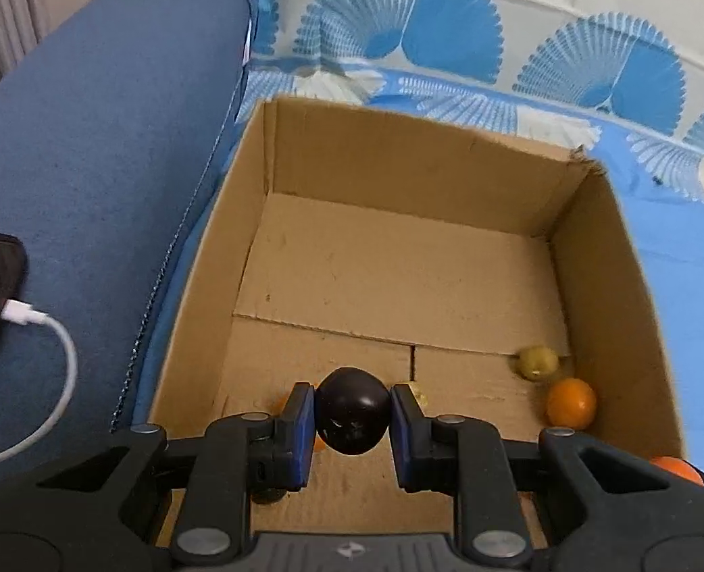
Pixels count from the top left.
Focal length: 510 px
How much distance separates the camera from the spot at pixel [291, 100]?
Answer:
0.358 m.
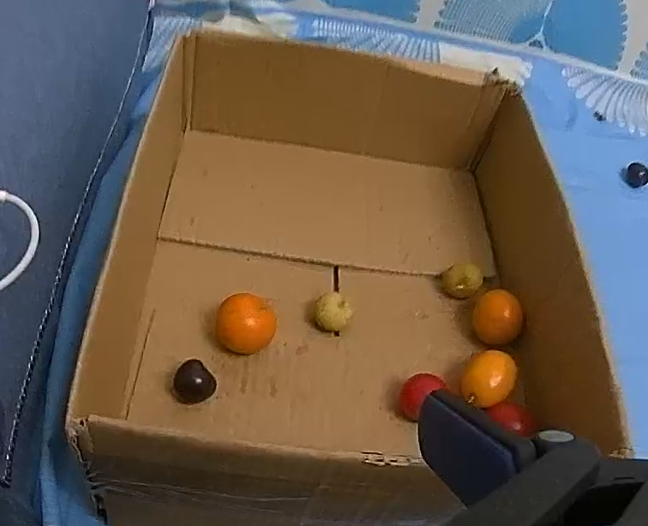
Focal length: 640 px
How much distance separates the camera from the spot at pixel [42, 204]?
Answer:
0.359 m.
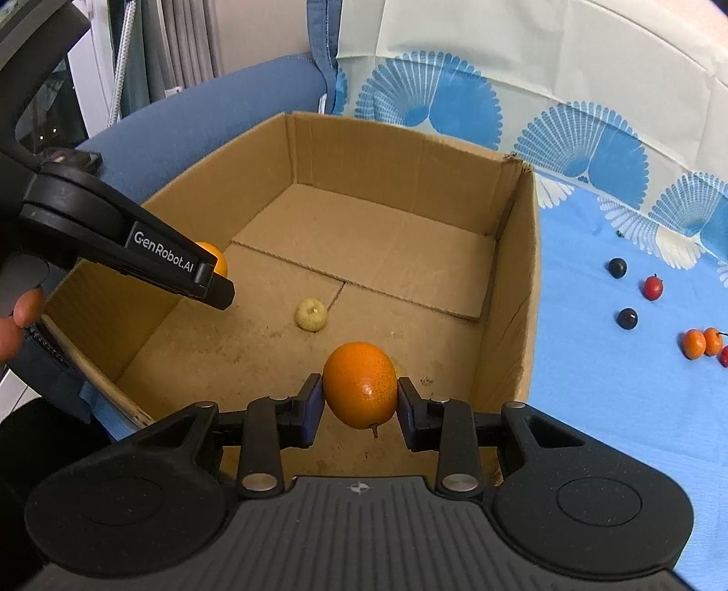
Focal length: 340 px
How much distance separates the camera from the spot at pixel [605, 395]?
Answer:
0.255 m.
